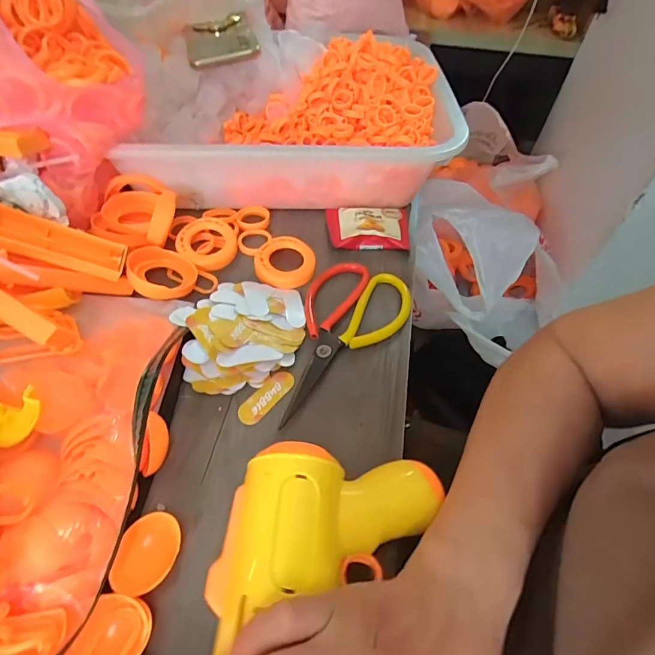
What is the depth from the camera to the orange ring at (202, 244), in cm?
40.5
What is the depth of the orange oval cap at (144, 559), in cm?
23.9
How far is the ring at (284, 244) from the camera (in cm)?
39.8
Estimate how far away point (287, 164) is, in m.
0.41
